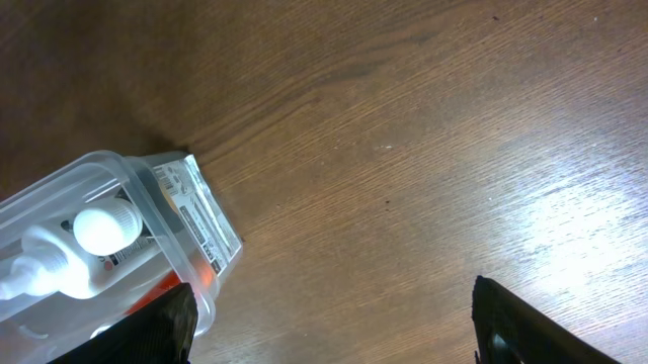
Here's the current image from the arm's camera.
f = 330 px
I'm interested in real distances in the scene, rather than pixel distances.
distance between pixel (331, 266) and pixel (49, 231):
20.7 cm
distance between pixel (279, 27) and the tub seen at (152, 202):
16.1 cm
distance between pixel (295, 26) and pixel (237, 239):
18.6 cm
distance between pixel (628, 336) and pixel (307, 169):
31.0 cm
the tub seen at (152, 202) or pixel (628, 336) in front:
The tub seen at (152, 202)
